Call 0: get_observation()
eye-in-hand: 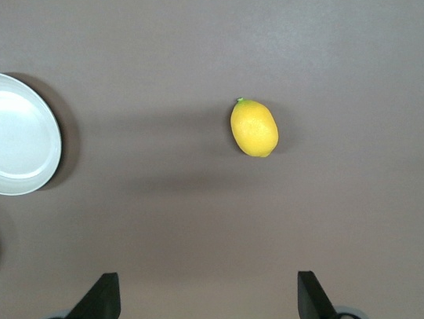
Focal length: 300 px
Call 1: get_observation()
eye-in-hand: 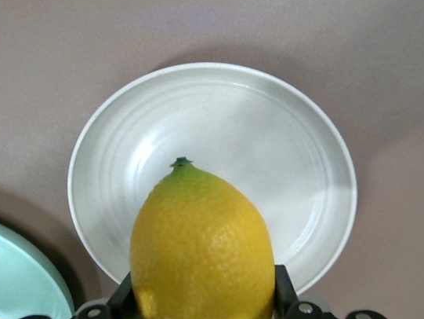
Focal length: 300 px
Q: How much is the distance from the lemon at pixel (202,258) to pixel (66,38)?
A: A string stretched from the lemon at pixel (202,258) to pixel (66,38) would measure 0.178 m.
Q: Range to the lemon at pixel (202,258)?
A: Measured from the camera, the lemon at pixel (202,258) is 0.108 m away.
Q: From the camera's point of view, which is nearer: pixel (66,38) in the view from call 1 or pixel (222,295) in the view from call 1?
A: Weighing pixel (66,38) in the view from call 1 against pixel (222,295) in the view from call 1 for camera distance, the nearer is pixel (222,295) in the view from call 1.
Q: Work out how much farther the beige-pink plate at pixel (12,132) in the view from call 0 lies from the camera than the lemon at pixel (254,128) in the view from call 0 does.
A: Relative to the camera, the beige-pink plate at pixel (12,132) in the view from call 0 is deeper than the lemon at pixel (254,128) in the view from call 0 by 0.095 m.
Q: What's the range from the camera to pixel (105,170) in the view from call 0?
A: The camera sees pixel (105,170) in the view from call 0 at a depth of 0.524 m.
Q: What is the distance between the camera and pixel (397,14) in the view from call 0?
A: Along the camera's viewing axis, pixel (397,14) in the view from call 0 is 0.414 m out.
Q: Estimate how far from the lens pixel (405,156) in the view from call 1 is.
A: Judging by eye, pixel (405,156) in the view from call 1 is 0.216 m from the camera.
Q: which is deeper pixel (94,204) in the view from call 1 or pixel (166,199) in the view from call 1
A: Out of pixel (94,204) in the view from call 1 and pixel (166,199) in the view from call 1, the one further from the camera is pixel (94,204) in the view from call 1.
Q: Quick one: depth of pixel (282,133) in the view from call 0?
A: Pixel (282,133) in the view from call 0 lies at roughly 0.477 m from the camera.
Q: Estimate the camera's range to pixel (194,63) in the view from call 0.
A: Along the camera's viewing axis, pixel (194,63) in the view from call 0 is 0.463 m out.
